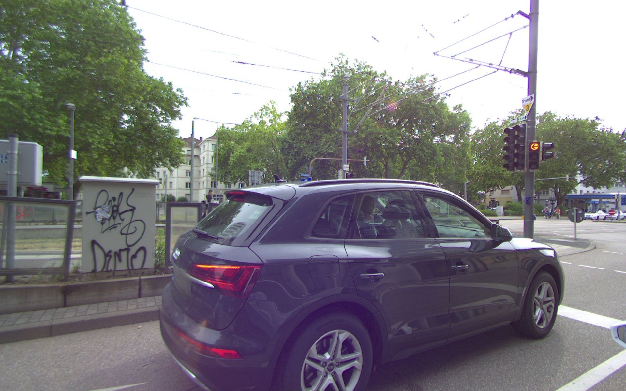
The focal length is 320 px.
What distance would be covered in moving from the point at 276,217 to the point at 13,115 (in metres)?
26.9

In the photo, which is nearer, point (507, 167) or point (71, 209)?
point (71, 209)

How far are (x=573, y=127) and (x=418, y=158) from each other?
120 ft

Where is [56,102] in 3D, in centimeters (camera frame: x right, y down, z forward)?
(-1842, -652, 2280)

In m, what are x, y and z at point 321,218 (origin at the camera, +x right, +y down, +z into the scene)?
(0.05, 0.15, 2.45)

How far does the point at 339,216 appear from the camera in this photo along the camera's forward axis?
236 centimetres

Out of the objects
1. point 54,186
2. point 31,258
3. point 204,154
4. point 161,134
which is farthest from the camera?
point 204,154

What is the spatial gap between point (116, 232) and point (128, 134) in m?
30.1

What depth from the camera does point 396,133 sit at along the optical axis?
124 feet

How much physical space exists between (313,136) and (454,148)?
64.3 ft

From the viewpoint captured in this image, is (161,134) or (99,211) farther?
(161,134)

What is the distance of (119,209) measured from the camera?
4.14 metres

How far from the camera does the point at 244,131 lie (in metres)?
63.1

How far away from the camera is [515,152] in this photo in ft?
32.4

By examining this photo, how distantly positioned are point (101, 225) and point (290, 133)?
42254 mm

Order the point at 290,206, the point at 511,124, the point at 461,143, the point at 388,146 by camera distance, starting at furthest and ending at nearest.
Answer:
the point at 461,143 → the point at 388,146 → the point at 511,124 → the point at 290,206

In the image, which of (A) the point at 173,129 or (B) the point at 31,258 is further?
(A) the point at 173,129

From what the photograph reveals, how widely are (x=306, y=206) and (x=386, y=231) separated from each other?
114cm

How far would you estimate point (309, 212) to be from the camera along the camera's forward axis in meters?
2.36

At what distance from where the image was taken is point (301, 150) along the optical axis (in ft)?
147

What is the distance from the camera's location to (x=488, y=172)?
72.0 meters

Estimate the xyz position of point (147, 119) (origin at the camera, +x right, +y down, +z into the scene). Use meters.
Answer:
(-15.84, -7.13, 30.25)

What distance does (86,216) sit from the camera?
3.94m
